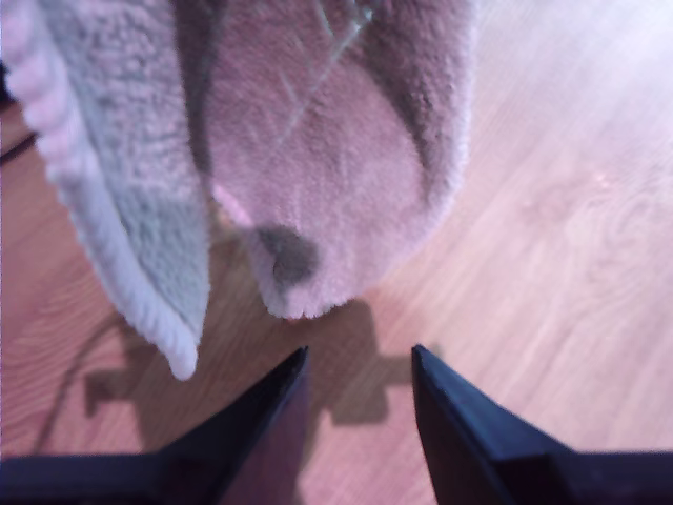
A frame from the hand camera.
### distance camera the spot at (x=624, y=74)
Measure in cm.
34.7

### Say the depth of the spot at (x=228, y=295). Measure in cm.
27.0

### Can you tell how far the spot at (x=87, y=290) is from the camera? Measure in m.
0.263

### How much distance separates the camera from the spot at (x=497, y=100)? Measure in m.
0.330

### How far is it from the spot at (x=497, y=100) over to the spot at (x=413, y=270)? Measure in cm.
14.1

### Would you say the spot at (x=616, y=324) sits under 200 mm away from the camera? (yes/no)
no

